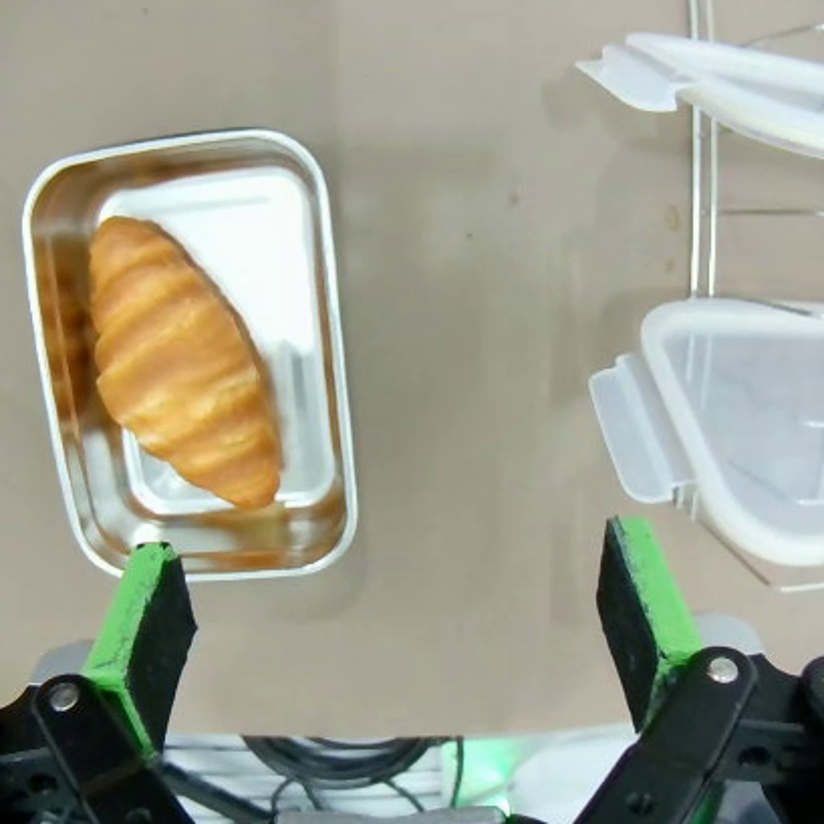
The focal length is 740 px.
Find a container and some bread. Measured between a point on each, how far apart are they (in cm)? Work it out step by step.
Container: pixel (242, 196), depth ≈ 32.0 cm
Bread: pixel (184, 381), depth ≈ 29.5 cm
Difference in the image plane ≈ 8.5 cm
Depth difference = 32.0 − 29.5 = 2.5 cm
Total distance = √(difference in the image plane² + depth difference²) = √(8.5² + 2.5²) = 8.9 cm
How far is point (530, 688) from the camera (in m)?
0.380
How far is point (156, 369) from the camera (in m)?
0.293
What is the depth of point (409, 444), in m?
0.349
